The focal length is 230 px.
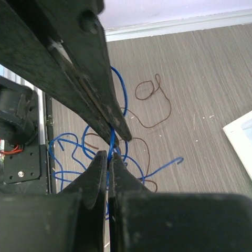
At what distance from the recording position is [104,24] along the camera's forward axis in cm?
62.4

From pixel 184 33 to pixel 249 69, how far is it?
0.18 m

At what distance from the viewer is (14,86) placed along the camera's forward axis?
1.135 ft

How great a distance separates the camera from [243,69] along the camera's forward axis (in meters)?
0.54

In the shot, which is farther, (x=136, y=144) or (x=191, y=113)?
(x=191, y=113)

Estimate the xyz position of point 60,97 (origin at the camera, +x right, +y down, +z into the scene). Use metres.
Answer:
(-0.032, -0.014, 0.108)

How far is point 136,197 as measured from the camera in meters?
0.03

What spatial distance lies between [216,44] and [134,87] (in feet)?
0.80

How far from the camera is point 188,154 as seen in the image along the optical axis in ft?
1.49

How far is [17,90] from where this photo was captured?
348 mm

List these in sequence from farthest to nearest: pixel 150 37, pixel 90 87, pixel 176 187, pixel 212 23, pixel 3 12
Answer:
pixel 212 23
pixel 150 37
pixel 176 187
pixel 90 87
pixel 3 12

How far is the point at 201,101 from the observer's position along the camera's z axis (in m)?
0.51

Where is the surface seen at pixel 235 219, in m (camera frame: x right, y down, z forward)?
(0.015, 0.013, 0.033)

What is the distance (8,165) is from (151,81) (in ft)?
1.15

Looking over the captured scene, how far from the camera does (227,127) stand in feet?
1.45

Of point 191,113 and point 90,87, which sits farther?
point 191,113
